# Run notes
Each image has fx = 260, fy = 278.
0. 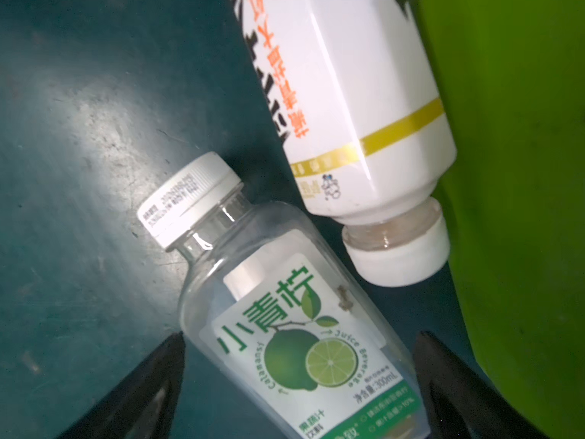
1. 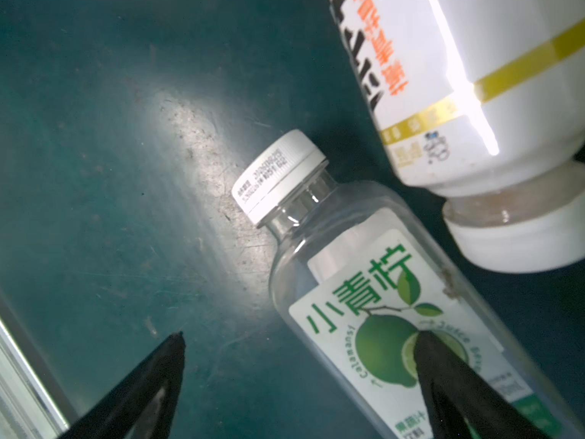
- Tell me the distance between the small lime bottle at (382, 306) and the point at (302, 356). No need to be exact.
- About 8 cm.
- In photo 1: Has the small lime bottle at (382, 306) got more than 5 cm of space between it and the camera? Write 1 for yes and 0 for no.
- 1
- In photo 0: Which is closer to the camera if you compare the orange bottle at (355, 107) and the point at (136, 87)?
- Should be the orange bottle at (355, 107).
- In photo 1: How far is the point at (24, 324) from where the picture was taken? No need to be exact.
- 22 cm.
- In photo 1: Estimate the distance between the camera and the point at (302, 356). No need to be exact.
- Depth: 16 cm.
